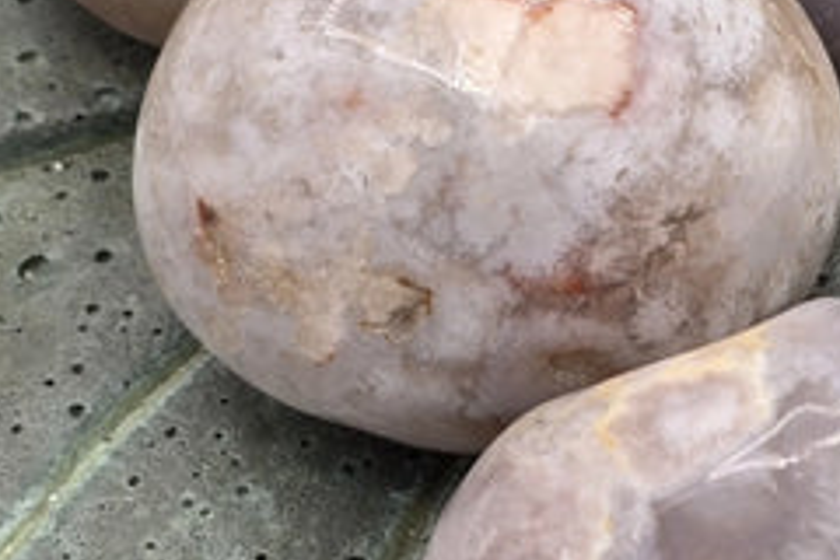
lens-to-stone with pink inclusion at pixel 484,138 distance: 0.171 m
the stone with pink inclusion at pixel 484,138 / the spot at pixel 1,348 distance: 0.032 m
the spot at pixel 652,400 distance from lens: 0.169 m
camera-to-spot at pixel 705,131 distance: 0.174 m
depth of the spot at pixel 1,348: 0.190 m
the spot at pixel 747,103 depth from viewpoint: 0.176 m
